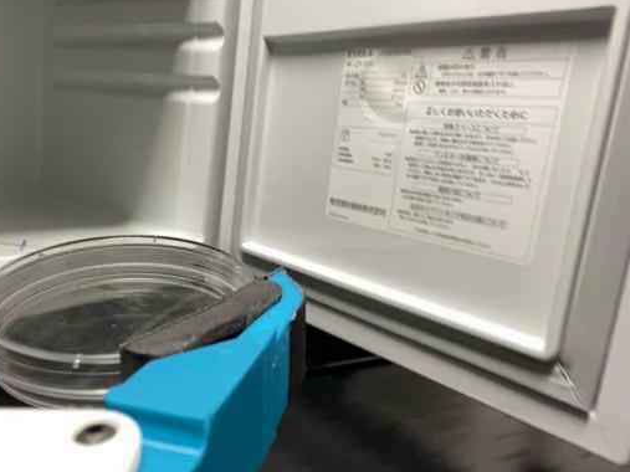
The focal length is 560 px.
Depth of the point at <368, 342> from the viewer?
A) 14.8 in B) 23.9 in C) 9.1 in
-> A
Given the point at <475, 348> and the point at <313, 44>, return the one closer to the camera.
A) the point at <475, 348> B) the point at <313, 44>
-> A
please estimate depth for the point at <1, 251>
A) 15.2 in B) 24.0 in
-> A
Depth of the point at <332, 155> from the viewer?
A) 7.7 in B) 15.3 in C) 3.9 in
-> B
Quick one: depth of the point at <152, 24>?
A) 19.7 in B) 37.0 in C) 130.4 in D) 69.5 in
-> A
What's the depth of the point at <370, 109> in this frame?
A) 14.3 in B) 3.4 in C) 1.6 in D) 7.0 in
-> A
The point at <370, 109> and the point at <368, 342>: distance?
A) 10.3 in B) 17.8 in C) 6.0 in
-> C
